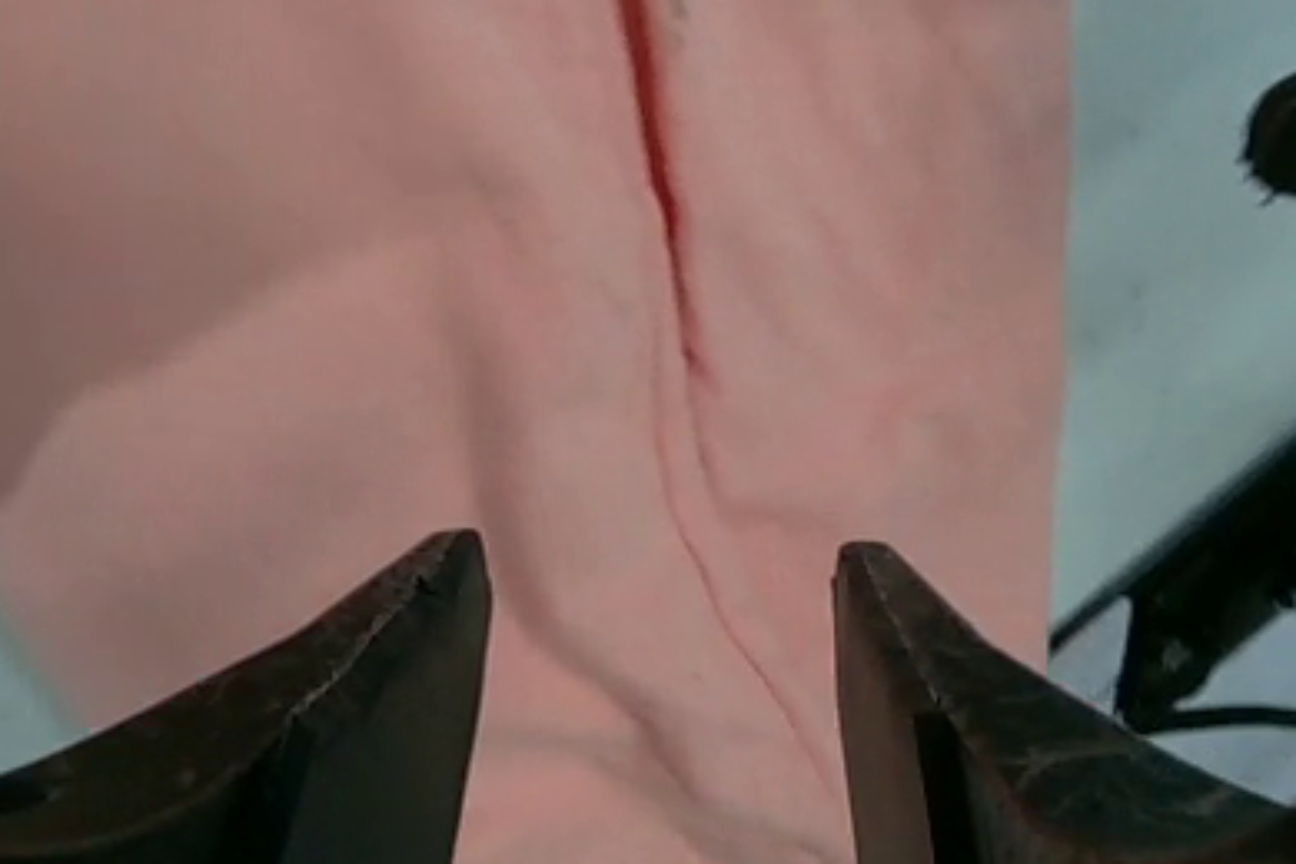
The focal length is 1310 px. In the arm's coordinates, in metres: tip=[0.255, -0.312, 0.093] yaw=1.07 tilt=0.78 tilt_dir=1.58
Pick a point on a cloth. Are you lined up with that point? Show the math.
Cloth: at (317, 84)
Where the gripper would land if lowered straight down: (352, 346)
Error right in the picture ≈ -0.002 m
Error up in the picture ≈ 0.042 m
Picture right, in the arm's axes = (cos(yaw), sin(yaw)) = (cos(1.07), sin(1.07)) = (0.480, 0.877)
Picture up, in the arm's axes = (-sin(yaw), cos(yaw)) = (-0.877, 0.480)
Move = error right × picture right + error up × picture up = -0.002 × (0.480, 0.877) + 0.042 × (-0.877, 0.480) = (-0.038, 0.018) m
Target = tip + move = (0.255, -0.312) + (-0.038, 0.018) = (0.217, -0.294) m
Length of the move = √((-0.038)² + 0.018²) = 0.042 m
Lined up (within 0.02 m)? 0.042 ≥ 0.02, so no
